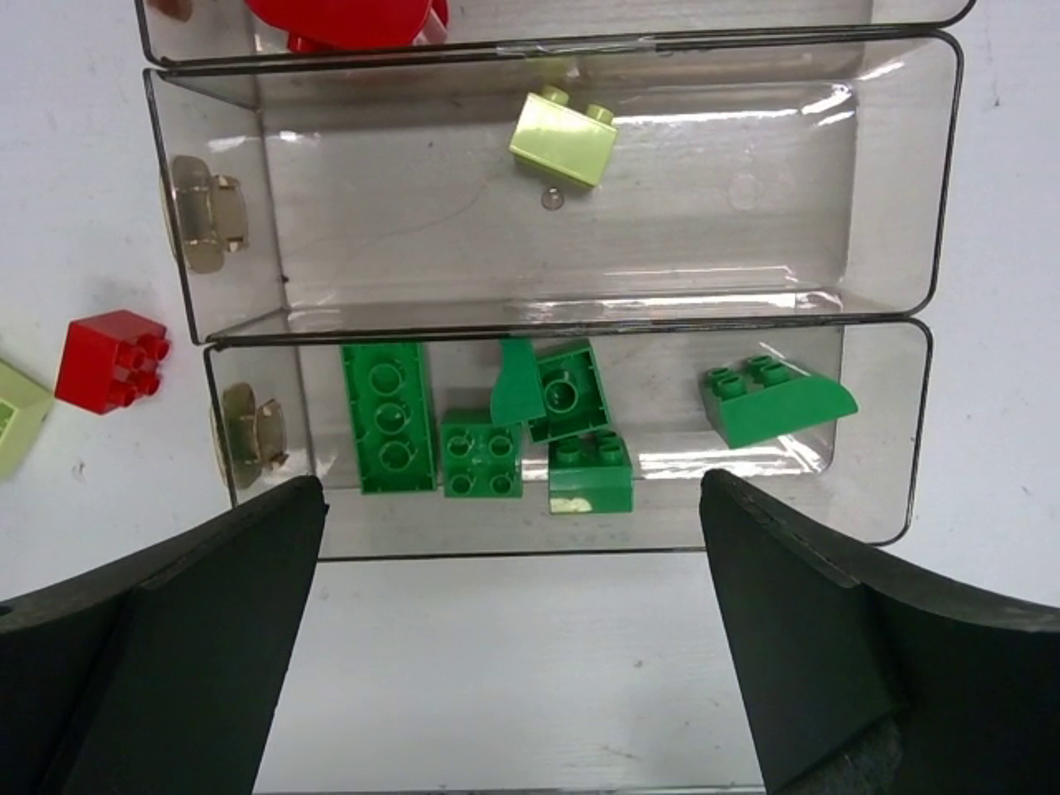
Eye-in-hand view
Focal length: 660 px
Which sits in front relative to the camera, the green brick at column 388, row 385 or the yellow-green brick at column 557, row 139? Going with the yellow-green brick.
Measure longest side of the yellow-green brick at column 557, row 139. I'd say 3.1 centimeters.
To grasp the yellow-green brick at column 557, row 139, what opening width is needed? About 2.0 centimeters, judging by the image.
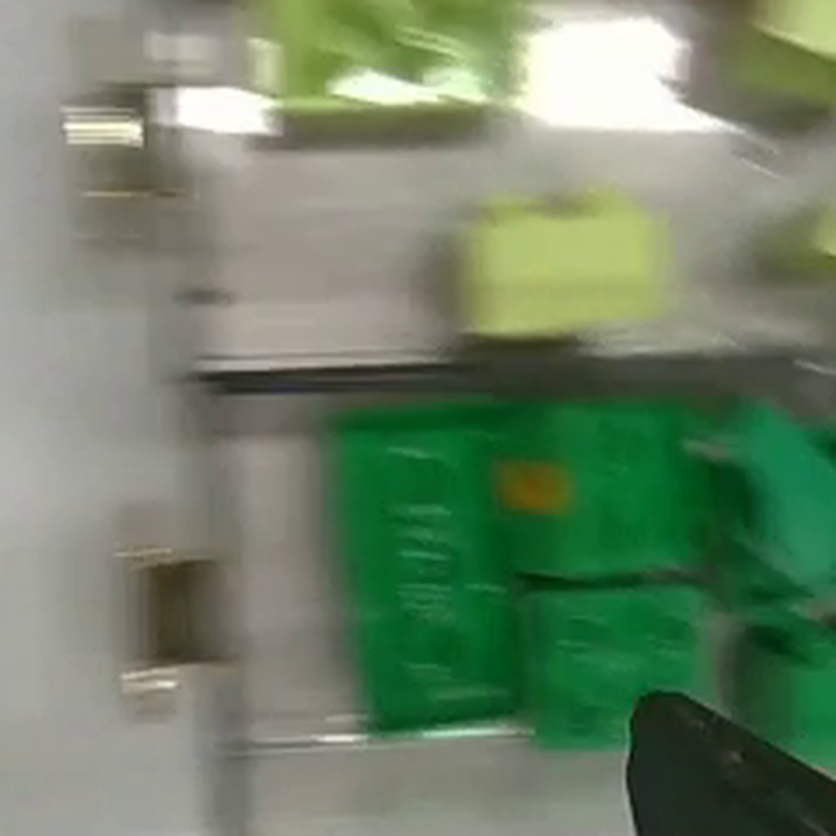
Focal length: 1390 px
Measure longest side of the yellow-green lego at column 554, row 271. I'd say 3.6 centimeters.
To grasp the yellow-green lego at column 554, row 271, what opening width is needed? About 2.2 centimeters, judging by the image.
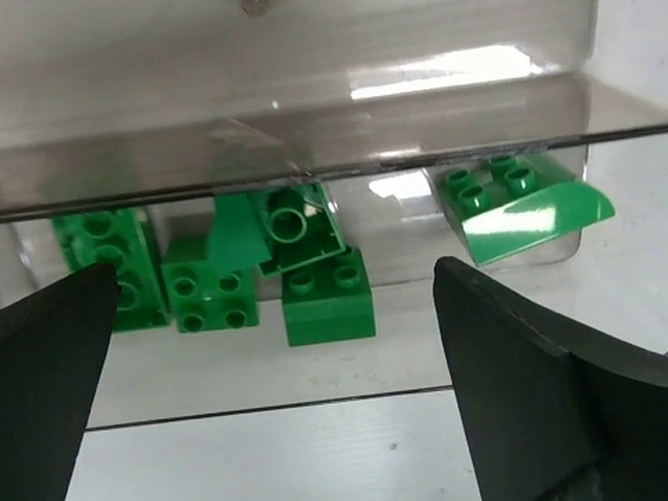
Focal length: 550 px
To grasp the green brick at column 326, row 294, what opening width is needed? About 3.1 centimeters, judging by the image.
